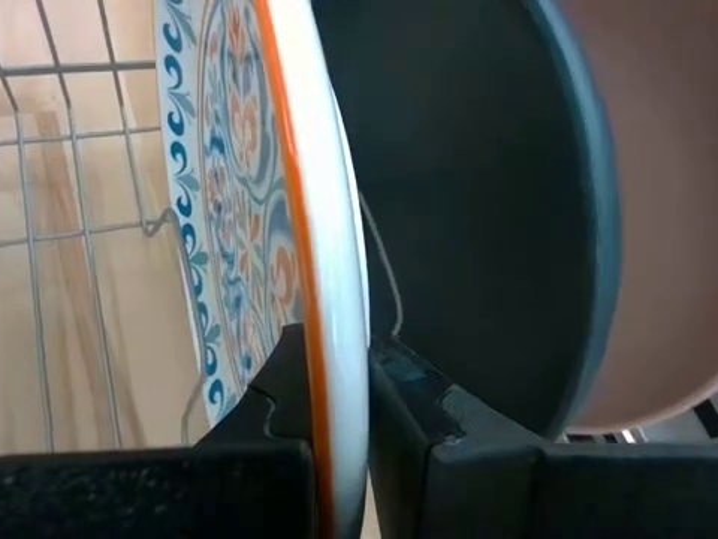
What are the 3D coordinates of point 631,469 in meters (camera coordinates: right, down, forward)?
(0.020, 0.014, 0.037)

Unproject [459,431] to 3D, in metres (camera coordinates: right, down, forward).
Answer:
(0.013, 0.021, 0.064)

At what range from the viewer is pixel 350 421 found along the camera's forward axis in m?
0.070

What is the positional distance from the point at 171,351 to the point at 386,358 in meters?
0.184

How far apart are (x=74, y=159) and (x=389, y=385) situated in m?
0.265

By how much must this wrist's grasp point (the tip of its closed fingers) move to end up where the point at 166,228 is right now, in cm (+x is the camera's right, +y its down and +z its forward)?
(-10.8, -4.1, 15.6)

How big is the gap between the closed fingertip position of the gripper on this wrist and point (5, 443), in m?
0.191

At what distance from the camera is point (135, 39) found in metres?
0.315

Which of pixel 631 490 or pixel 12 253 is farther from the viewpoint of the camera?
pixel 12 253

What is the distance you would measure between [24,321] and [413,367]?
8.78 inches

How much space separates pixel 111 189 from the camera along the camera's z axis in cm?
26.6

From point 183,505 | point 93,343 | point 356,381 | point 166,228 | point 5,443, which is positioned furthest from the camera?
point 166,228

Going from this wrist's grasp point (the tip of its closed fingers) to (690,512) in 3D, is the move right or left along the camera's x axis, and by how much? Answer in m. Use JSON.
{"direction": "right", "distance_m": 0.025}

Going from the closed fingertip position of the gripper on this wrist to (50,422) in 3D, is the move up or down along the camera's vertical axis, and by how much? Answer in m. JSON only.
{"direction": "down", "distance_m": 0.053}

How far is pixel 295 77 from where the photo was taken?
70 millimetres

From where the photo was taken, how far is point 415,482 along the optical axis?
0.063 meters

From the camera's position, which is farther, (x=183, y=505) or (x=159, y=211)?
(x=159, y=211)

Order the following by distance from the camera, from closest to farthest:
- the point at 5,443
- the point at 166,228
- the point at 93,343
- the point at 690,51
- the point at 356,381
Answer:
the point at 356,381 → the point at 690,51 → the point at 5,443 → the point at 93,343 → the point at 166,228

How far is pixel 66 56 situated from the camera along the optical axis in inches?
11.55

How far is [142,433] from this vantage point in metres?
0.220

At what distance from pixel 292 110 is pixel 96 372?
0.685 feet

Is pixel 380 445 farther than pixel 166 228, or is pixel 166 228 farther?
pixel 166 228

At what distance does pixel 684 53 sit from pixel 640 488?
156mm

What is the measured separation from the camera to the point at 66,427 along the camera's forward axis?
0.211 meters

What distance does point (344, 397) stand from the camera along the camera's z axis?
0.070 m

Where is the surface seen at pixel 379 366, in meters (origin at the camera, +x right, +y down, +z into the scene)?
(0.003, 0.017, 0.085)

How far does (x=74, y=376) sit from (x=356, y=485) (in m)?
0.204
